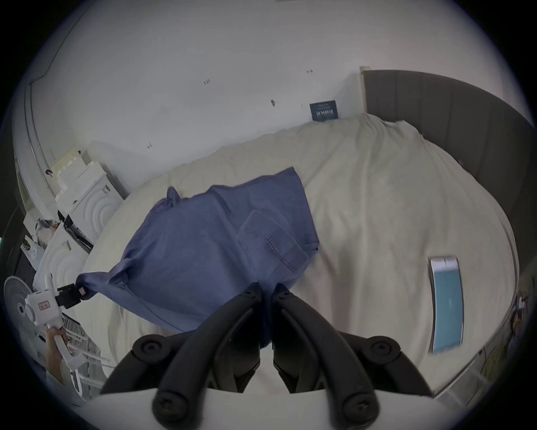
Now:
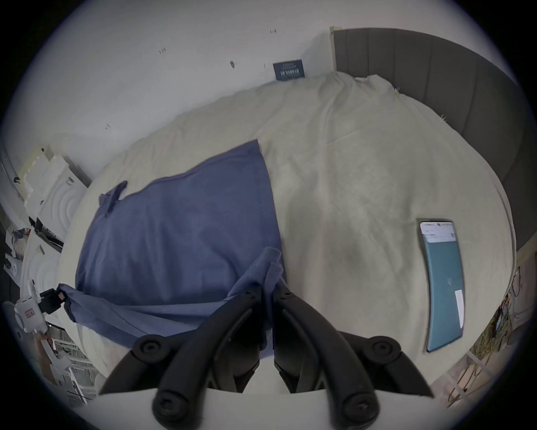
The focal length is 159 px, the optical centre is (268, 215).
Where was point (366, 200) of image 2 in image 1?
[394, 244]
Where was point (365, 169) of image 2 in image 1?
[394, 219]
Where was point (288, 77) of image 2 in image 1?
[323, 118]
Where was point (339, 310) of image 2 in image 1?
[373, 319]
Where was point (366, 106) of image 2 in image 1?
[395, 157]
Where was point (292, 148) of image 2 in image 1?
[340, 200]
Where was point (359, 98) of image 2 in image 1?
[389, 147]
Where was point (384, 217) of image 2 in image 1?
[406, 256]
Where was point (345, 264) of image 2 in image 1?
[378, 289]
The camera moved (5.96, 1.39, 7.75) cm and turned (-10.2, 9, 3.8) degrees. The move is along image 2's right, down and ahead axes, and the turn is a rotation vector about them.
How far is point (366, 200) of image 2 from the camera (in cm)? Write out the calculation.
Same point in image 1: (394, 244)
Lens distortion: too large to triangulate
Depth by eye ≈ 17.8 cm
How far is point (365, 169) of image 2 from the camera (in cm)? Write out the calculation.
Same point in image 1: (394, 219)
Lens distortion: too large to triangulate
Depth by eye ≈ 20.2 cm
